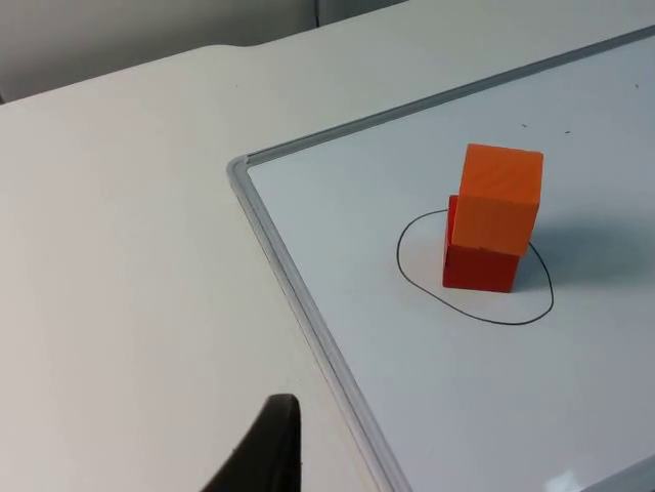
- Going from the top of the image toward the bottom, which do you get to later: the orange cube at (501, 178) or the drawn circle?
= the drawn circle
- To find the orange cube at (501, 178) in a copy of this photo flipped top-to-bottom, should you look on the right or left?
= right
